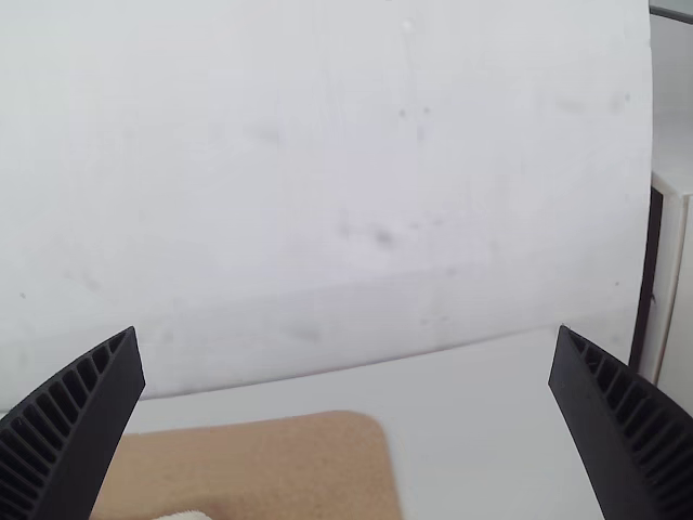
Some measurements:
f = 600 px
The z-distance from the camera to the spot at x=551, y=210 is seven hundred fifty-five millimetres.
For the spot at x=651, y=151 versus the spot at x=544, y=445, closer to the camera is the spot at x=544, y=445.
Relative to the camera, the spot at x=435, y=61 sits at a depth of six hundred thirty-four millimetres.
